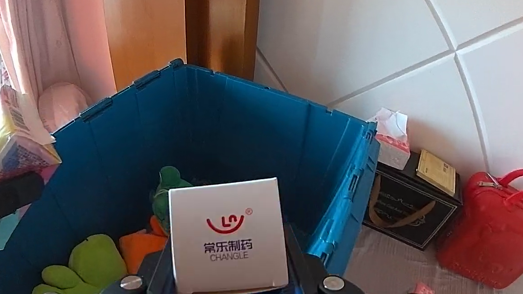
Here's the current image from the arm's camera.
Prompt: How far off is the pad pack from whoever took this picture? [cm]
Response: Along the camera's viewing axis, the pad pack is 10.8 cm out.

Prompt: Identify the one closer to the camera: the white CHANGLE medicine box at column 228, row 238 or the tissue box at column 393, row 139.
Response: In the comparison between the white CHANGLE medicine box at column 228, row 238 and the tissue box at column 393, row 139, the closer to the camera is the white CHANGLE medicine box.

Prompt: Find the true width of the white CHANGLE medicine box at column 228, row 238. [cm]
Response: The breadth of the white CHANGLE medicine box at column 228, row 238 is about 3.5 cm.

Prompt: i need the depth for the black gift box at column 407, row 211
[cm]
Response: Measured from the camera, the black gift box at column 407, row 211 is 51.6 cm away.

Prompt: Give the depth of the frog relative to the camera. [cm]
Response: The frog appears at a camera distance of 45.2 cm.

